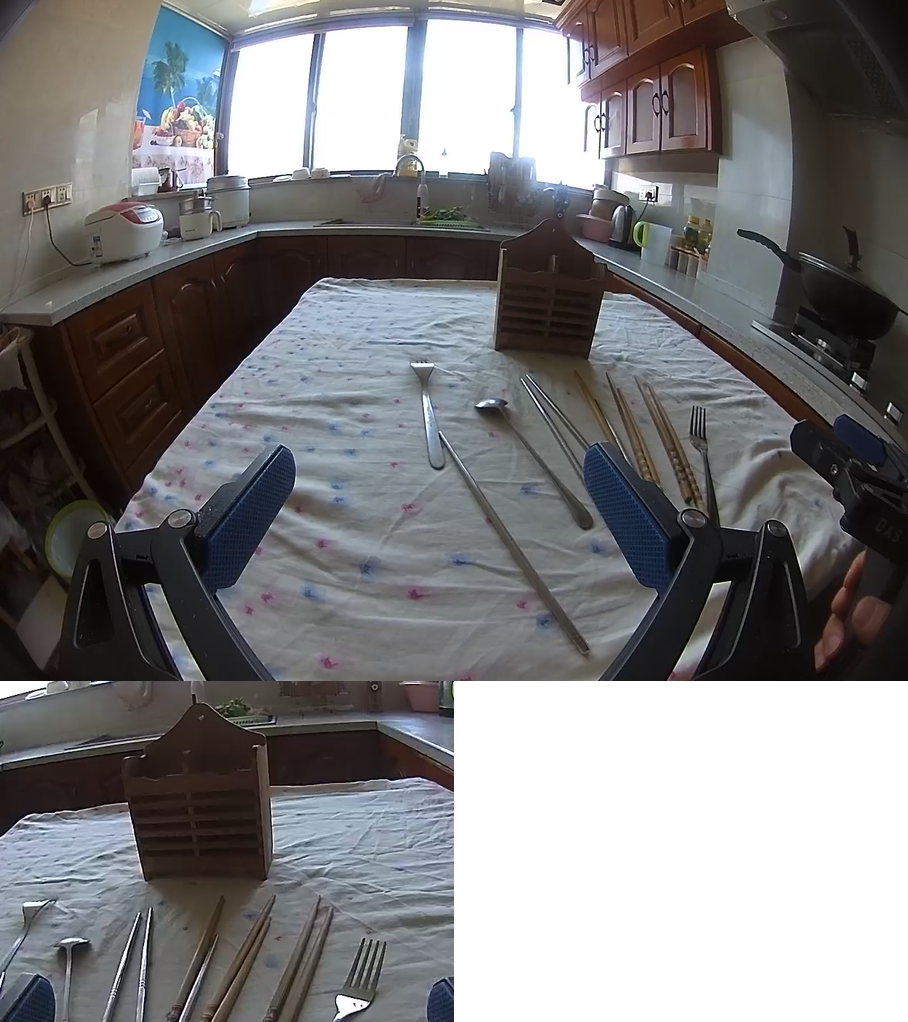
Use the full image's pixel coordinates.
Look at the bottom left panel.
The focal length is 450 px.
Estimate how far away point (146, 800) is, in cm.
46.6
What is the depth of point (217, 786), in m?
0.445
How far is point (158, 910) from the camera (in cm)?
42.4
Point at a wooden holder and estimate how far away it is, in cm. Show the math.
Pixel: (205, 813)
Opposite edges: (191, 705), (201, 877)
Size in pixels = √((201 − 191)² + (877 − 705)²) = 172 px
Physical size ≈ 19.3 cm
Distance from the camera = focal length × physical size ÷ size in pixels = 450 × 19.3 ÷ 172 = 50.5 cm
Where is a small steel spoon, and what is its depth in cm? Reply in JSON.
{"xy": [65, 1006], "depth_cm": 29.1}
